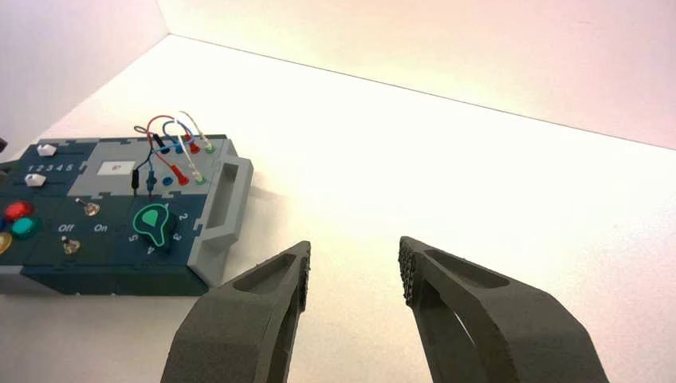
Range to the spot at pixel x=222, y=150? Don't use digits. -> Forty-eight centimetres
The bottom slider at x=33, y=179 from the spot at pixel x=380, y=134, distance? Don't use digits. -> Fifty-two centimetres
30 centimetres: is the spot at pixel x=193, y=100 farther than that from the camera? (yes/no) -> Yes
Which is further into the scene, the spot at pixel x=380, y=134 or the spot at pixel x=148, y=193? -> The spot at pixel x=380, y=134
